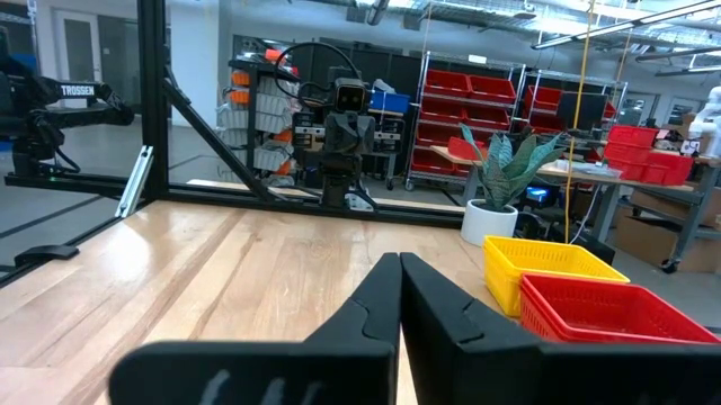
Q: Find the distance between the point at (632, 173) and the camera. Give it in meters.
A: About 2.410 meters.
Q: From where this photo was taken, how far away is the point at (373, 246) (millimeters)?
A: About 634 millimeters.
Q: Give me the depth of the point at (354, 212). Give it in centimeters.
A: About 76.0 centimeters.
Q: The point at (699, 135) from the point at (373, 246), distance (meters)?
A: About 3.155 meters.
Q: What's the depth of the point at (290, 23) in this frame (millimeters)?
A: About 4663 millimeters.
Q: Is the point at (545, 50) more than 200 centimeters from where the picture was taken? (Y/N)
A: Y.
